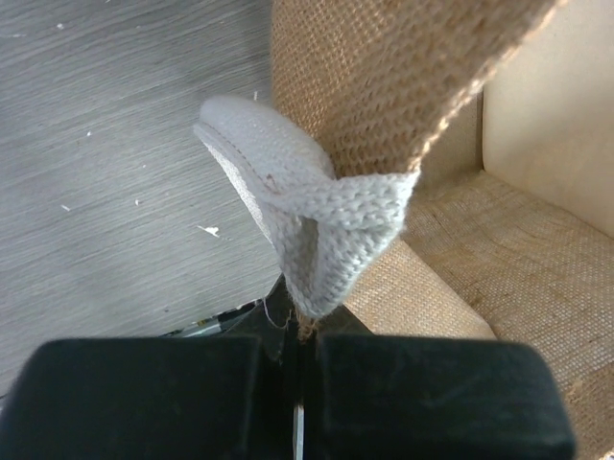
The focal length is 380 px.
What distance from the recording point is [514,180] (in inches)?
13.27

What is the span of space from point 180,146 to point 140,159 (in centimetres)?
3.4

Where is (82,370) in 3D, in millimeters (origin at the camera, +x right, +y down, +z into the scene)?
(-19, 12, 32)

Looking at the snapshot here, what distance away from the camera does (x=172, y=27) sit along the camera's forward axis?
264 mm

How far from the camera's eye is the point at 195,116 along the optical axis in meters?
0.30

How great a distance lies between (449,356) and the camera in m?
0.03

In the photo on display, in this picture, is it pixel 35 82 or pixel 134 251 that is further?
pixel 134 251

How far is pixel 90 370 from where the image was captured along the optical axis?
0.105ft

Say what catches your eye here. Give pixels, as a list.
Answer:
- woven wall [384, 86]
- white strap handle [317, 219]

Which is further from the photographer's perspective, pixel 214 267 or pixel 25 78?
pixel 214 267

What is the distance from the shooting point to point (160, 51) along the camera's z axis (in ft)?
0.89

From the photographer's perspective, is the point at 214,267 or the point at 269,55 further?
the point at 214,267

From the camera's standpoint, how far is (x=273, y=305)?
0.333ft

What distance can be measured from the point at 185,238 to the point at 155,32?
0.17m

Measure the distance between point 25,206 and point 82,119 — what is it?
0.298 feet

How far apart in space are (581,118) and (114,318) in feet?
1.46

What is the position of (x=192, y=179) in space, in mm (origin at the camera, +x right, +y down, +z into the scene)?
(-100, -45, 323)

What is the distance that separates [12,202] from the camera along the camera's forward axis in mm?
299
